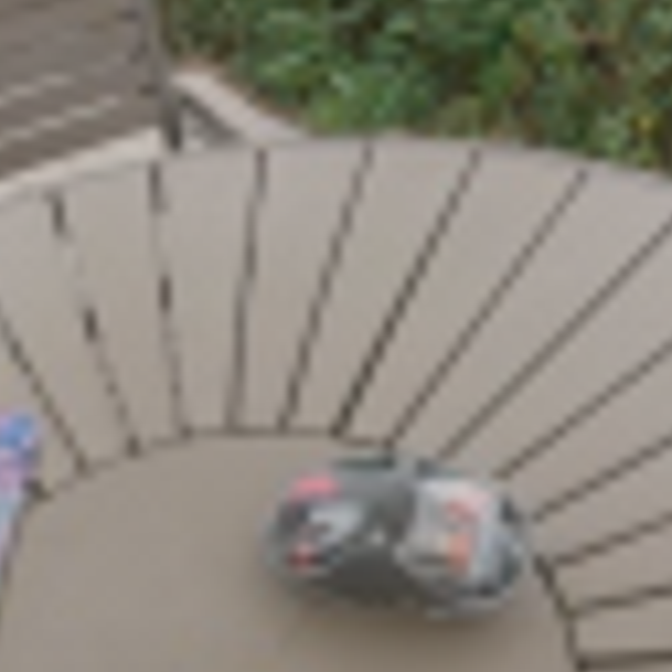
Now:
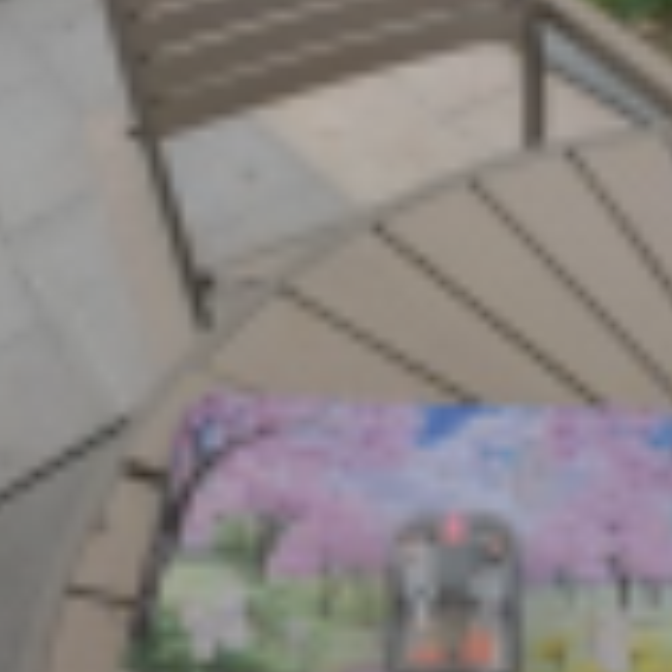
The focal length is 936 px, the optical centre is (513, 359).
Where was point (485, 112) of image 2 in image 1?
hidden
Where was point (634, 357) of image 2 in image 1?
[19, 364]
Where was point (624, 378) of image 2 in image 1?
[1, 384]
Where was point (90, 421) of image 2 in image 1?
out of view
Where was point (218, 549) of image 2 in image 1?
out of view
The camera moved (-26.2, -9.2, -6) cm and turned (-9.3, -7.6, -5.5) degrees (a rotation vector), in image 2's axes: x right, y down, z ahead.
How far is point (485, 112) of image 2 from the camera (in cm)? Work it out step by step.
In image 1: hidden, so can't triangulate
Estimated depth ~ 204.3 cm
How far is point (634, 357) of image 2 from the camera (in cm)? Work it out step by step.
In image 1: (19, 364)
Lens distortion: too large to triangulate
Estimated depth ~ 52.3 cm
